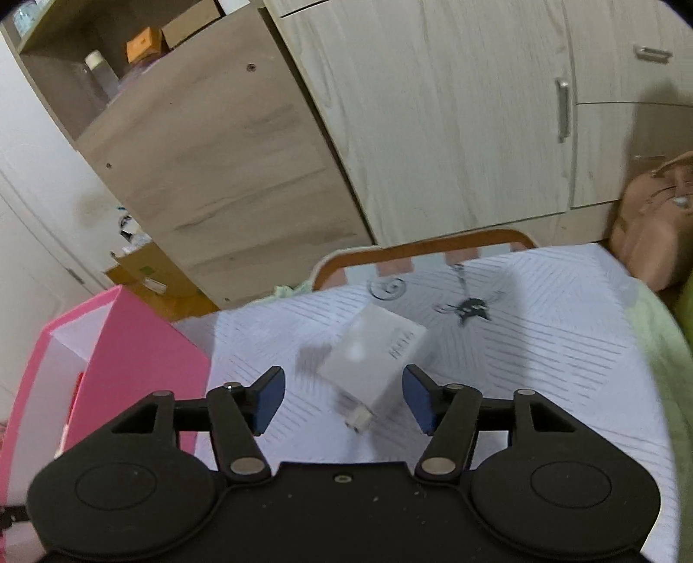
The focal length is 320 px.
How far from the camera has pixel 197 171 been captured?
0.504 meters

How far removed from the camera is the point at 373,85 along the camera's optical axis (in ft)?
1.193

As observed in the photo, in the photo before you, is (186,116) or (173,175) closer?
(186,116)

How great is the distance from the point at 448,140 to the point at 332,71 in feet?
0.644

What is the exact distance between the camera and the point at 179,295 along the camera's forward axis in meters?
0.975

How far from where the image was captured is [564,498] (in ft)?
0.132

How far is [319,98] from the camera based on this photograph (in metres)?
0.382

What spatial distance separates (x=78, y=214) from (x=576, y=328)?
155.4cm

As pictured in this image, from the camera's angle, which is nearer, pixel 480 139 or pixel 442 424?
pixel 442 424

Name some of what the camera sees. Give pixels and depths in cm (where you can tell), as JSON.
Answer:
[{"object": "white charger block", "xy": [377, 354], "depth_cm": 18.7}, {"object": "tan bag", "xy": [653, 234]}, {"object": "box", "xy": [143, 359], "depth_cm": 20.0}]

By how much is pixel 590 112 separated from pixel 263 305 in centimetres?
55.9

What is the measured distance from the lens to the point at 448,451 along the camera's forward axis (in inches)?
2.45

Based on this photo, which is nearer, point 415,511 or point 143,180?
point 415,511

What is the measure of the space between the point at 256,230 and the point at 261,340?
401 mm

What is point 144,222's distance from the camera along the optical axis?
59.7 cm

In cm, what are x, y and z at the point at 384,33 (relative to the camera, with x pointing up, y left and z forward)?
(33.7, -5.2, 30.2)

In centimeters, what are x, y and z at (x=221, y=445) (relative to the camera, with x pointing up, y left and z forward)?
(-3.2, 2.7, 6.4)

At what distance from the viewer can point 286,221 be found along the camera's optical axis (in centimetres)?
59.3
